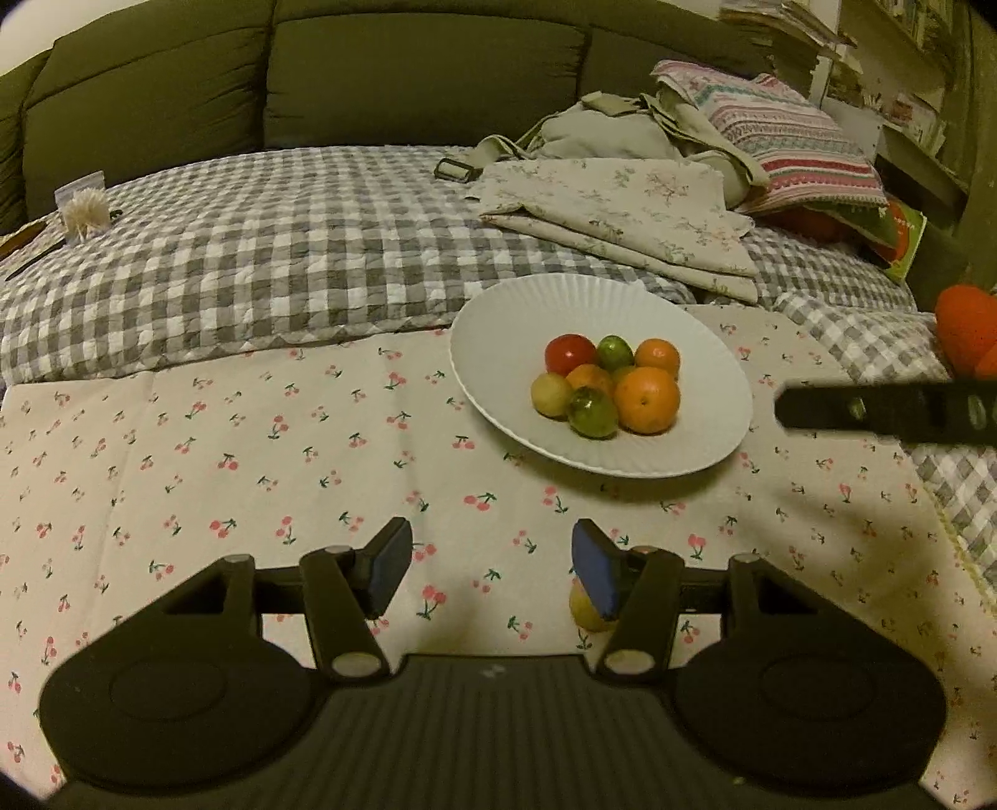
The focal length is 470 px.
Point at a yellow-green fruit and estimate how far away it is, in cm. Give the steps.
Pixel: (552, 392)
Endpoints: (543, 414), (557, 374)
Span in the image = sqrt((557 - 543)**2 + (414 - 374)**2) = 42 px
Actual span ~ 2.5 cm
Depth = focal length * actual span / span in the image = 470 * 2.5 / 42 = 28.0 cm
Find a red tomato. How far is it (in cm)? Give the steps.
Pixel: (566, 352)
Endpoints: (545, 363), (592, 343)
Span in the image = sqrt((592 - 545)**2 + (363 - 343)**2) = 51 px
Actual span ~ 3.6 cm
Depth = focal length * actual span / span in the image = 470 * 3.6 / 51 = 33.2 cm
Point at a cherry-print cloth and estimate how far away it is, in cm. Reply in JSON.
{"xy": [281, 453], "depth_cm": 26.3}
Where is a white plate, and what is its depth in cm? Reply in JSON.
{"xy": [503, 330], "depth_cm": 32.9}
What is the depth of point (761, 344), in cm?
37.6
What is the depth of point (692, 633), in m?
0.204
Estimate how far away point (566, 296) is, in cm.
36.5
